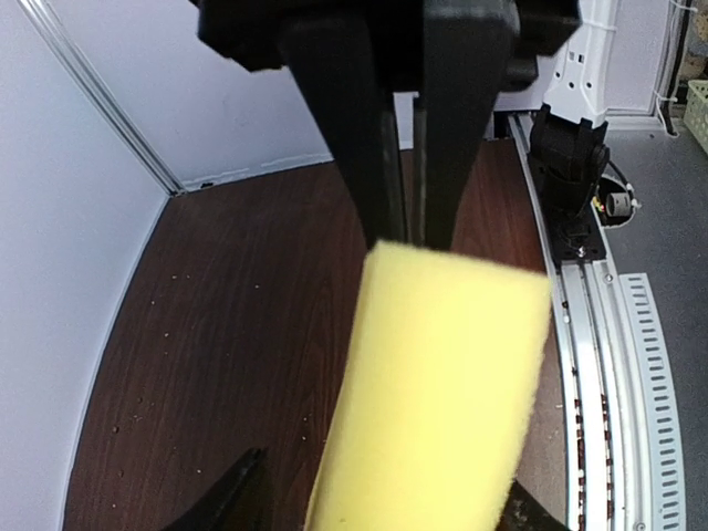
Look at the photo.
Measured left/right from the fingertips, the yellow sponge at (443, 387) sits 11 mm right.
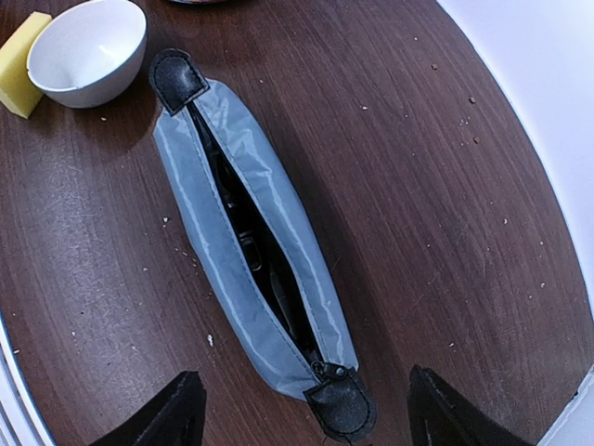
Measured left/right from the fingertips, the grey zip pouch at (209, 223) sits 53 mm left.
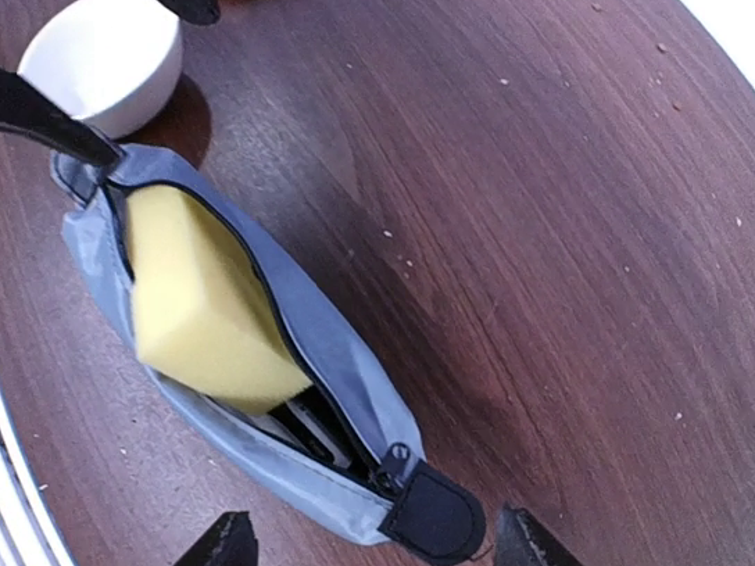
Measured left/right from the fingertips, the pouch at (333, 357) sits 14 mm left.
